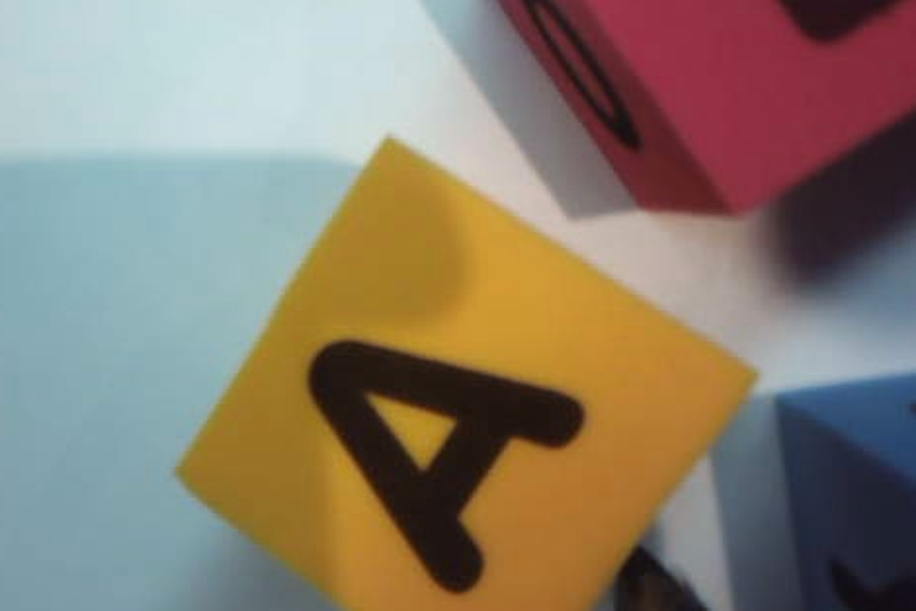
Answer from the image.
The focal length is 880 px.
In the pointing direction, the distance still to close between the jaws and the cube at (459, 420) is 0.5 inches.
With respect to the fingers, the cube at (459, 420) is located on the right.
